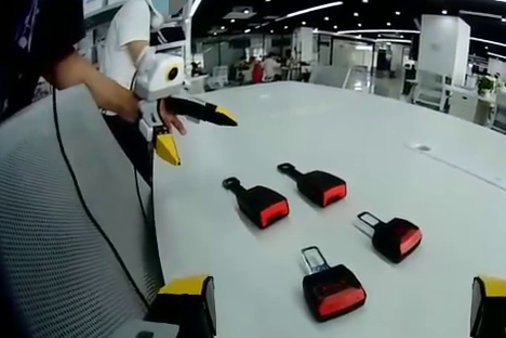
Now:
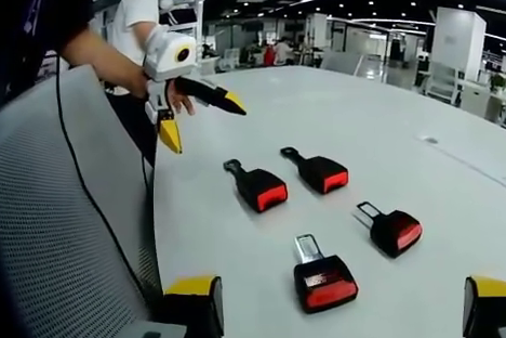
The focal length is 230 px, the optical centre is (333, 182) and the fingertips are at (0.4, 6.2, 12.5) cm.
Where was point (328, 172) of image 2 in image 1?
[326, 186]
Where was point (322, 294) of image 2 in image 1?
[333, 303]
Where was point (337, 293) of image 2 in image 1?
[347, 300]
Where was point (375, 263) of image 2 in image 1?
[379, 270]
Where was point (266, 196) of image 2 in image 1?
[268, 212]
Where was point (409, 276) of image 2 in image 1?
[412, 280]
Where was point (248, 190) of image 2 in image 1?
[248, 206]
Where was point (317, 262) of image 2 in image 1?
[324, 272]
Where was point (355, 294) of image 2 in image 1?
[363, 300]
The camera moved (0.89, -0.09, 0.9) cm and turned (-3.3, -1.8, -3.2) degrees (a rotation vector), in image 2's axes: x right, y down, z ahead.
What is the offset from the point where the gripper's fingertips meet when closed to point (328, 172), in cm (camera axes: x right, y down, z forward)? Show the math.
Same point in image 1: (326, 186)
Lens distortion: small
With the camera's turn undone = (326, 186) rotated by (3.3, 1.8, 3.2) degrees = (333, 173)
Disparity in x = 333 - 328 = 5 px, too small to triangulate
Estimated depth ≈ 34.4 cm
Right of the camera = (x - centre x) * depth / focal length = (328 - 333) * 34.4 / 230 = -0.7 cm
Down from the camera = (y - centre y) * depth / focal length = (172 - 182) * 34.4 / 230 = -1.5 cm
From the fingertips = (right, down, depth) - fingertips = (-0.7, -1.5, 34.4) - (0.4, 6.2, 12.5) = (-1.1, -7.7, 21.9) cm
Would closing now pinch that exact spot? no
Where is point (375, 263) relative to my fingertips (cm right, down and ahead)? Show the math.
Same point in image 1: (379, 270)
Lens distortion: small
With the camera's turn undone = (379, 270) rotated by (3.3, 1.8, 3.2) degrees = (381, 258)
Disparity in x = 381 - 375 = 6 px, too small to triangulate
Estimated depth ≈ 24.8 cm
Right of the camera ≈ 4.8 cm
Down from the camera ≈ 9.2 cm
From the fingertips = (right, down, depth) - fingertips = (4.8, 9.2, 24.8) - (0.4, 6.2, 12.5) = (4.4, 3.0, 12.3) cm
Would closing now pinch that exact spot? no
